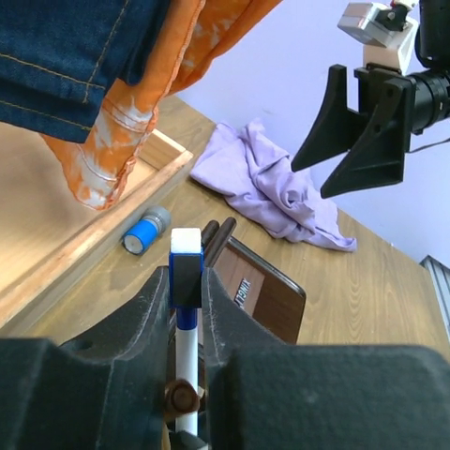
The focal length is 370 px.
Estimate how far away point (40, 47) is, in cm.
19.6
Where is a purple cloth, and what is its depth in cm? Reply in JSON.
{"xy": [243, 166], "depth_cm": 67.3}
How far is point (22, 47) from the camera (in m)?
0.192
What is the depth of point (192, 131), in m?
0.725
